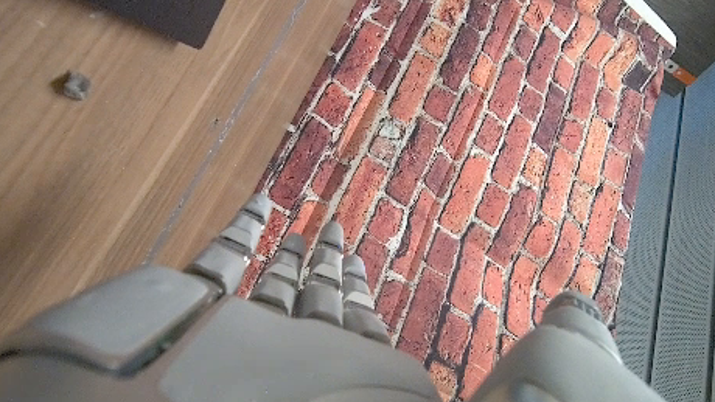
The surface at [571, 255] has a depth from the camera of 80.5 centimeters.
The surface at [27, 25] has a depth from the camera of 14.3 centimeters.
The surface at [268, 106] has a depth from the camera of 51.1 centimeters.
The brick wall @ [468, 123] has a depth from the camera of 82.6 centimeters.
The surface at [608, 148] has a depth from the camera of 92.1 centimeters.
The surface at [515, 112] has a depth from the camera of 87.3 centimeters.
